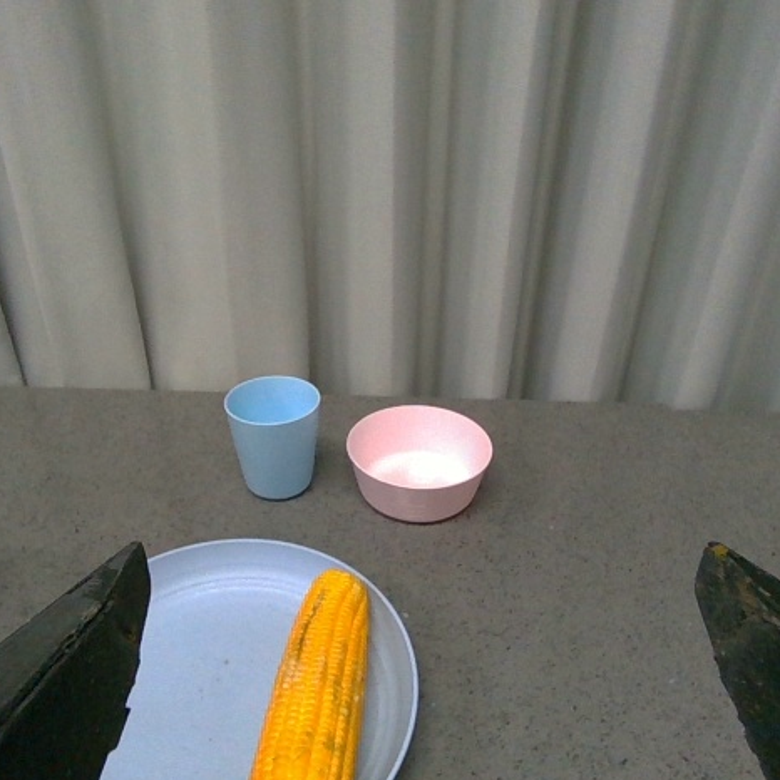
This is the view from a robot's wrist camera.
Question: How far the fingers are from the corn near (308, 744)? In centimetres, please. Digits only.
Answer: 25.8

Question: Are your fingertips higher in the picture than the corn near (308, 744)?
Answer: yes

